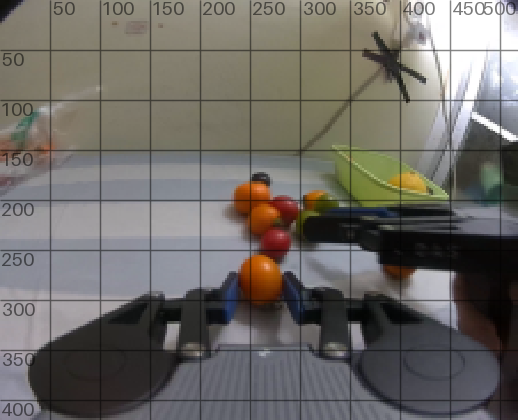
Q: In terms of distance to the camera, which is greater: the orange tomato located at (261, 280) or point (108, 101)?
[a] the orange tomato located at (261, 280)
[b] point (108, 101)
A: [b]
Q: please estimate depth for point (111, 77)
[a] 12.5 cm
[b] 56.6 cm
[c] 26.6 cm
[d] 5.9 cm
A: [c]
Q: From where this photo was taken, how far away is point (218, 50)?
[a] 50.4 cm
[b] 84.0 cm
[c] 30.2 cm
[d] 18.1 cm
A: [c]
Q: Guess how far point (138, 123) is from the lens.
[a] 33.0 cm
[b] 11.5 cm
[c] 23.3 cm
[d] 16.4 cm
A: [a]
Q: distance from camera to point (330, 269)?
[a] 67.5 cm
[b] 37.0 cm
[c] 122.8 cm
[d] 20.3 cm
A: [d]
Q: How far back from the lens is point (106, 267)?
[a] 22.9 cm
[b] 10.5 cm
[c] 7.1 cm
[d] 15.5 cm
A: [d]
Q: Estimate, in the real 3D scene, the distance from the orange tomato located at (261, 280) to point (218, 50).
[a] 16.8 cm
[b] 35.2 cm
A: [b]
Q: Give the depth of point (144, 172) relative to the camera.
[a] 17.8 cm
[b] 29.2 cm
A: [b]
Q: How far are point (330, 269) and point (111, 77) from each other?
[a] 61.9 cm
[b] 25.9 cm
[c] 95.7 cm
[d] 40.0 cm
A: [d]
